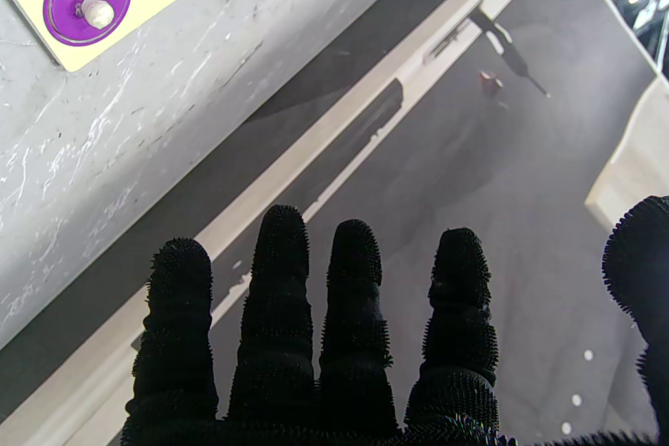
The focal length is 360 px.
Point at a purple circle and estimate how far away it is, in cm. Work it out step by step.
Pixel: (70, 30)
Endpoints: (43, 15), (124, 15)
Apparent size = 124 - 43 = 81 px
True size ≈ 4.2 cm
Depth = focal length × true size / apparent size = 360 × 4.2 / 81 = 18.7 cm
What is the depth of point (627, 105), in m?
0.894
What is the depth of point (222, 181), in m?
0.512
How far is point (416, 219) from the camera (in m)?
0.624
